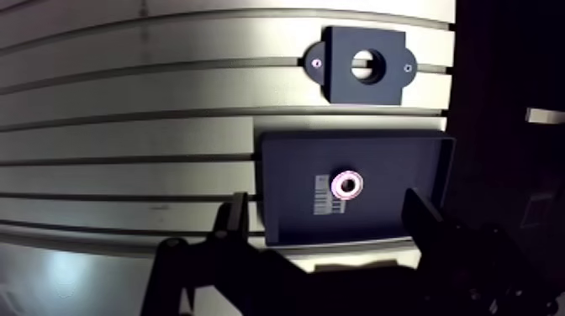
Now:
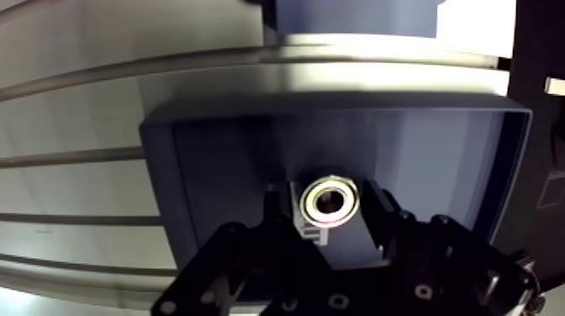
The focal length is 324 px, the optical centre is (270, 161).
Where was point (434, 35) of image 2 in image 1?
[399, 103]
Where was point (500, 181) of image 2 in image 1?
[441, 177]
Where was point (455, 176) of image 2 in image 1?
[415, 175]
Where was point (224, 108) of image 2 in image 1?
[302, 136]
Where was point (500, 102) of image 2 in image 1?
[437, 135]
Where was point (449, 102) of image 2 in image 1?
[408, 135]
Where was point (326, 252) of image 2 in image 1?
[343, 218]
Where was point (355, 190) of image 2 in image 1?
[360, 179]
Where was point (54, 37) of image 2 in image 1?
[201, 87]
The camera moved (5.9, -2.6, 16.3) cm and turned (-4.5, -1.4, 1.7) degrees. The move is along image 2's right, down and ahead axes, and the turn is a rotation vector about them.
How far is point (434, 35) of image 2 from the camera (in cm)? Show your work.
Match in image 1: (399, 103)
Lens distortion: too large to triangulate
Depth ≈ 12.6 cm
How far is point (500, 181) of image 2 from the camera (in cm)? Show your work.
Match in image 1: (441, 177)
Lens distortion: too large to triangulate
Depth ≈ 16.8 cm
